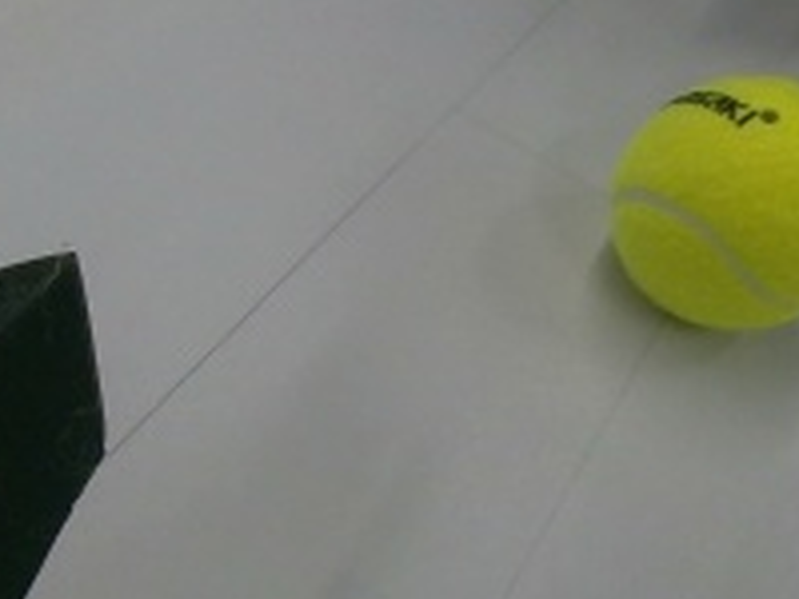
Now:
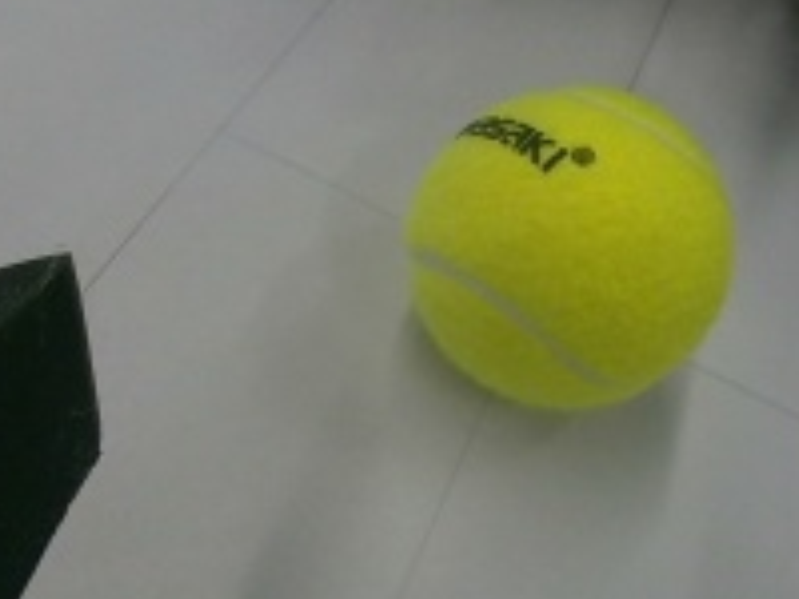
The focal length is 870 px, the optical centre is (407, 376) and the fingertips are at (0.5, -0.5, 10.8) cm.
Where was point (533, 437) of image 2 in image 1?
[701, 355]
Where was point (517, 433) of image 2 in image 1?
[687, 352]
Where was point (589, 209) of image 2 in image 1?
[772, 154]
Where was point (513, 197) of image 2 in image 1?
[712, 143]
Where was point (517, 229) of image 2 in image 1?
[713, 166]
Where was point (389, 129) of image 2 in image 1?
[583, 123]
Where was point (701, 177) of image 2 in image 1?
out of view
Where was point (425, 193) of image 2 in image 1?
[636, 147]
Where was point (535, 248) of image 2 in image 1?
[727, 181]
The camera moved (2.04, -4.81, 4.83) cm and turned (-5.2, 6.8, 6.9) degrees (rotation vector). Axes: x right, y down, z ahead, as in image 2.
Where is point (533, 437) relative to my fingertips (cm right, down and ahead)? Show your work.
Match in image 1: (701, 355)
Lens distortion: small
With the camera's turn undone = (701, 355) rotated by (5.2, -6.8, -6.9) degrees = (583, 249)
Shift in y = 249 − 437 = -188 px
Pixels from centre = 249 − 376 = -127 px
Depth = (focal length × move down − pixels from centre × move ahead) ÷ shift = (870 × (-4.81) − (-127) × 4.83) ÷ (-188) = (-4184.7 − (-613.41)) ÷ (-188) = -3571.29 ÷ (-188) = 19.0 cm
Right of the camera = (x − centre x) × depth ÷ focal length = (533 − 407) × 19.0 ÷ 870 = 2.8 cm
Down from the camera = (y − centre y) × depth ÷ focal length = (437 − 376) × 19.0 ÷ 870 = 1.3 cm
From the fingertips = (right, down, depth) − fingertips = (2.8, 1.3, 19.0) − (0.5, -0.5, 10.8) = (2.3, 1.8, 8.2) cm
Would the fingertips close on that exact spot? no
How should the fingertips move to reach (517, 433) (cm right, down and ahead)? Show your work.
Match in image 1: (687, 352)
Lens distortion: small
With the camera's turn undone = (687, 352) rotated by (5.2, -6.8, -6.9) degrees = (569, 248)
Shift in y = 248 − 433 = -185 px
Pixels from centre = 248 − 376 = -128 px
Depth = (focal length × move down − pixels from centre × move ahead) ÷ shift = (870 × (-4.81) − (-128) × 4.83) ÷ (-185) = (-4184.7 − (-618.24)) ÷ (-185) = -3566.46 ÷ (-185) = 19.3 cm
Right of the camera = (x − centre x) × depth ÷ focal length = (517 − 407) × 19.3 ÷ 870 = 2.4 cm
Down from the camera = (y − centre y) × depth ÷ focal length = (433 − 376) × 19.3 ÷ 870 = 1.3 cm
From the fingertips = (right, down, depth) − fingertips = (2.4, 1.3, 19.3) − (0.5, -0.5, 10.8) = (1.9, 1.8, 8.5) cm
Would the fingertips close on that exact spot? no
